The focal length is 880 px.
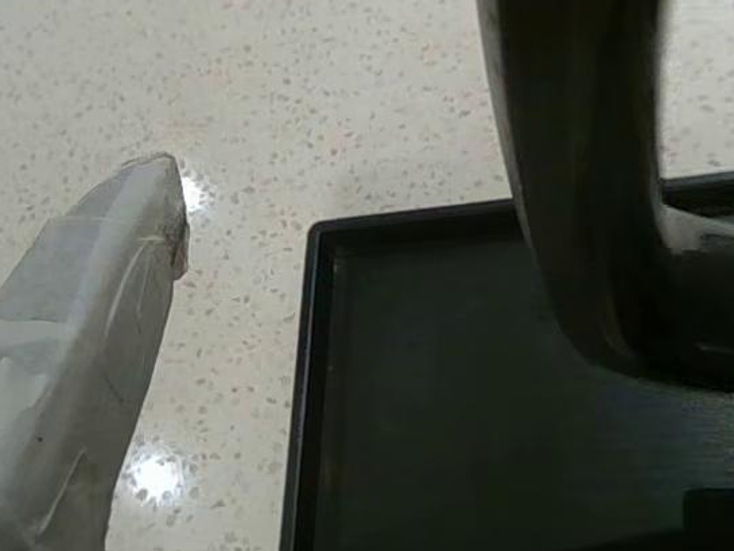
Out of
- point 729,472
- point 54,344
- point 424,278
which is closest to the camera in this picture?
point 54,344

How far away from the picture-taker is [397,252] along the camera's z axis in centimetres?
32.0

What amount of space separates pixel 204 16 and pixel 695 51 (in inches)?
9.12

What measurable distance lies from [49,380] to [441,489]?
190 millimetres

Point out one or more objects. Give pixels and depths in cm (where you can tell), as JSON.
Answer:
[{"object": "loop handle", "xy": [571, 136]}, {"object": "tray", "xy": [424, 406], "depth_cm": 28.6}]

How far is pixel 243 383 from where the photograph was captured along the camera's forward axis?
0.316 metres

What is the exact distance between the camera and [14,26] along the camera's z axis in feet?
1.532

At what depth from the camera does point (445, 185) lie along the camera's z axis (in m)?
0.329

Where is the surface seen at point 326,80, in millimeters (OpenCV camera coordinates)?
(-16, -84, 376)

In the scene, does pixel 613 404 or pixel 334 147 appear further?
pixel 334 147

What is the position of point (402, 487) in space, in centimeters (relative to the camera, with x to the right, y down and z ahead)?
(1.2, 6.5, 27.5)

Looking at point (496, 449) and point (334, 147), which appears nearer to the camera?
point (496, 449)

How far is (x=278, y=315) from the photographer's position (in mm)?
325

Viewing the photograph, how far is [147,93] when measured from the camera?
1.340 feet

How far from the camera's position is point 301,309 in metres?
0.323

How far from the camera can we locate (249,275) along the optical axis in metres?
0.338

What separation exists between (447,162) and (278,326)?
0.292 ft

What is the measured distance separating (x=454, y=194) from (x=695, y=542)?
5.75 inches
